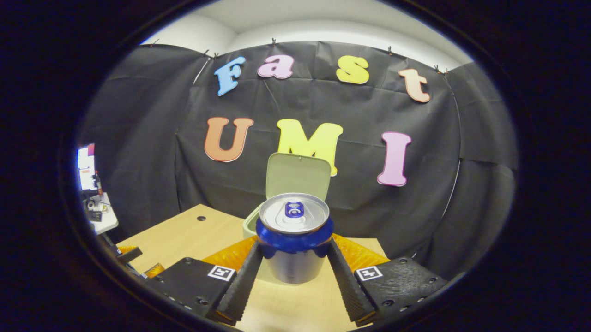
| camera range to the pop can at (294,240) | 9.4 cm |
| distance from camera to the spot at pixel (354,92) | 64.1 cm |
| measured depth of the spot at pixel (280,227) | 9.8 cm |
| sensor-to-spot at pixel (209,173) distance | 79.0 cm |
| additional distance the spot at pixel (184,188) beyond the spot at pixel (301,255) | 73.2 cm |
